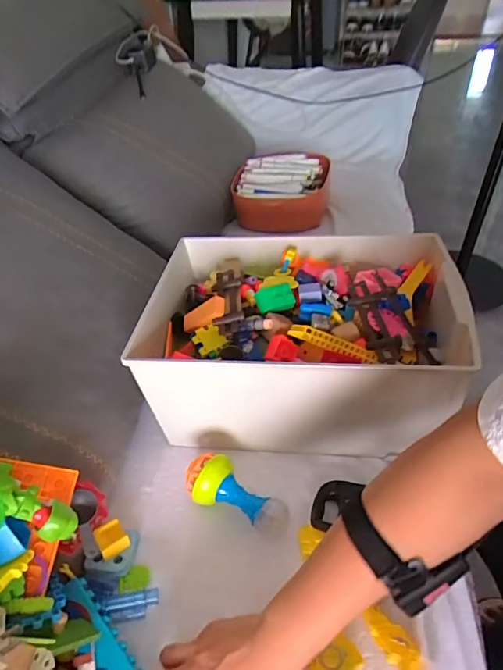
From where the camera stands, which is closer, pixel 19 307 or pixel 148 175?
pixel 19 307

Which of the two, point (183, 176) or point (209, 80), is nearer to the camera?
point (183, 176)

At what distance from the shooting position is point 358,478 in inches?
23.37

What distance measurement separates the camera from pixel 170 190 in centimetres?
105.0

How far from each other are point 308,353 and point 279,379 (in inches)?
3.64

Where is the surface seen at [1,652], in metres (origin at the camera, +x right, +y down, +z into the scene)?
(-0.199, 0.253, 0.375)

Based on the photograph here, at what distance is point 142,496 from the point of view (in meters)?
0.601

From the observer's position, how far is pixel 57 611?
0.445m

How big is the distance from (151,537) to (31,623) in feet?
0.505

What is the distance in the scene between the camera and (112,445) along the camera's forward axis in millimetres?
595

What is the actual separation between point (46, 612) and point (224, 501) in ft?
0.694

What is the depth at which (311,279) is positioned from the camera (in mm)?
682

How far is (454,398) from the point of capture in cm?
52.2

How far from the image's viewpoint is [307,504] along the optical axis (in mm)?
567

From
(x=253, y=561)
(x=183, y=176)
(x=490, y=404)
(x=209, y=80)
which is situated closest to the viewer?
(x=490, y=404)

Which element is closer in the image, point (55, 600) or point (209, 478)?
point (55, 600)

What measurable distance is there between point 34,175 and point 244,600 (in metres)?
0.742

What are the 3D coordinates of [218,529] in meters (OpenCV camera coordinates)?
(-0.039, 0.228, 0.554)

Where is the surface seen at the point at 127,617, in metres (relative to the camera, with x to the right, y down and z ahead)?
(-0.128, 0.292, 0.487)

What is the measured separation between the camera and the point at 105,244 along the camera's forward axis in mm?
789

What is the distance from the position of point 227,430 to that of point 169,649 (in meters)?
0.253

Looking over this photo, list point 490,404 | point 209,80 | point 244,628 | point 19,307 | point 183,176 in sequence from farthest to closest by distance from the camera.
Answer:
1. point 209,80
2. point 183,176
3. point 19,307
4. point 244,628
5. point 490,404

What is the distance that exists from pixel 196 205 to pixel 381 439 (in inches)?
27.60
